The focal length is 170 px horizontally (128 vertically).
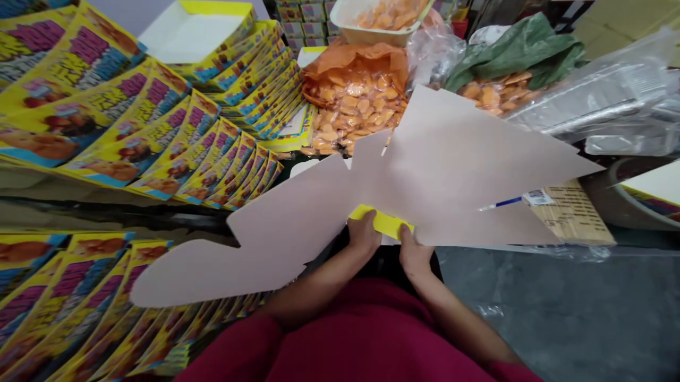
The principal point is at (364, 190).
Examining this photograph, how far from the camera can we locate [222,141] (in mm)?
294

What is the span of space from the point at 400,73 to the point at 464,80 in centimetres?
16.3

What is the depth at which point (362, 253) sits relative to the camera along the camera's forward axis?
302mm

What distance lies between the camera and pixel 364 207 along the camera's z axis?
350mm

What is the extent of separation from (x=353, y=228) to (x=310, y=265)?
0.375ft

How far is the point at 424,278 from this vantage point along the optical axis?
0.29 meters

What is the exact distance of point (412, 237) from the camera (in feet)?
1.04

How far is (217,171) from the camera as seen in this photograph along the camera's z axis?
298 mm

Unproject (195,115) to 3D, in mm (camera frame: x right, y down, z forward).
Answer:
(-243, -143, 244)

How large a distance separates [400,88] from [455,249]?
1090mm

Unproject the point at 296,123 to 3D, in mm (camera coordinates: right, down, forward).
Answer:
(-219, -286, 552)

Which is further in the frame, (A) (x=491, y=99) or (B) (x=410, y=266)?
(A) (x=491, y=99)

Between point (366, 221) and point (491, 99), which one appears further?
point (491, 99)

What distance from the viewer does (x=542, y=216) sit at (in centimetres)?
37.1

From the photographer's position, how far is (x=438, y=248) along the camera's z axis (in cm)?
99.8

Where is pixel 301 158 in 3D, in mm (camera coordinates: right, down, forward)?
(-193, -128, 530)

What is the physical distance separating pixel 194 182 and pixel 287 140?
0.29 metres

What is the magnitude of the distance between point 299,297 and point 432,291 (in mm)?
217

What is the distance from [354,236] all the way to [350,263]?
0.192 feet

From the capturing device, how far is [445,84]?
41.0cm
